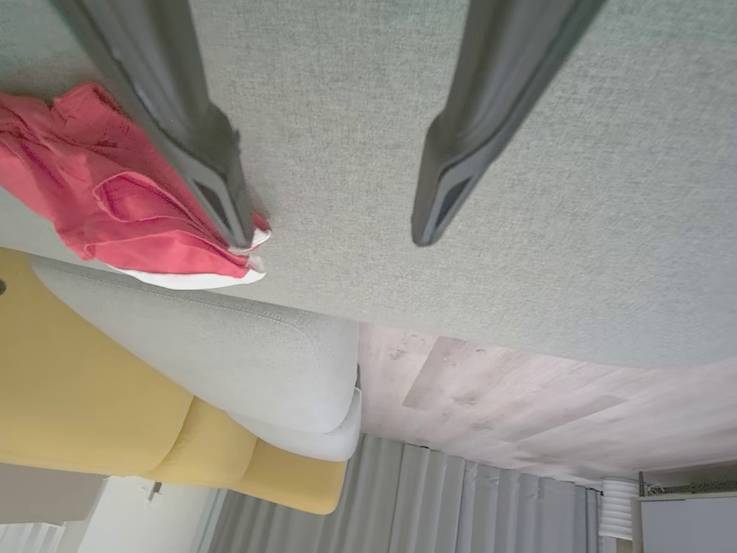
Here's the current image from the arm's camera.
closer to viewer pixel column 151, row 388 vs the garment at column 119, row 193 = The garment at column 119, row 193.
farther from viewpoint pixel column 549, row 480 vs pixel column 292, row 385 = Pixel column 549, row 480.
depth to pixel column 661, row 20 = 5.8 inches.
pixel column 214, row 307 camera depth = 24.6 inches.
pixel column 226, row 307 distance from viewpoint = 24.4 inches.
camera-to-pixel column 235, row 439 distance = 85.7 inches.
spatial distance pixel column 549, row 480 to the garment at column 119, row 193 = 157.0 inches.
